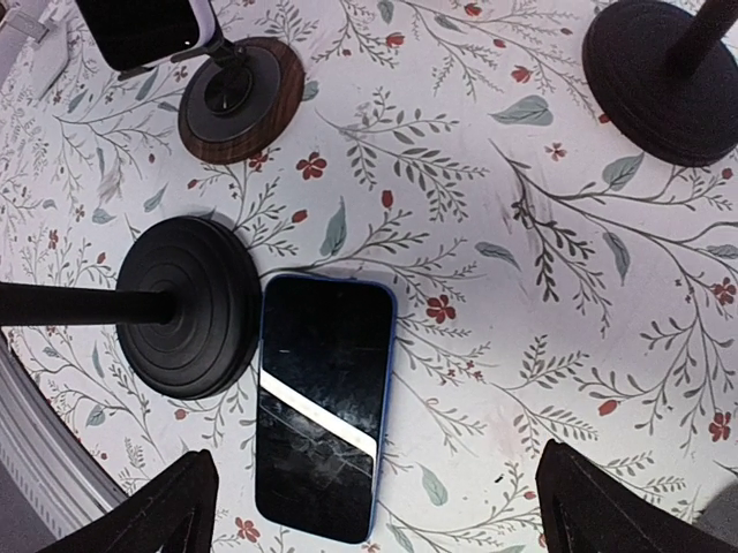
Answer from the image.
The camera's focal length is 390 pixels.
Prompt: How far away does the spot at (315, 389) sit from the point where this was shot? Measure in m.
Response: 0.193 m

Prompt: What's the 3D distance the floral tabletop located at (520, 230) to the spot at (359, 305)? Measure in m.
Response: 0.088 m

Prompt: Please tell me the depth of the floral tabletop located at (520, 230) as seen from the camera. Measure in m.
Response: 0.184 m

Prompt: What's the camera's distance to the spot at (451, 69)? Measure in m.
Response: 0.198 m

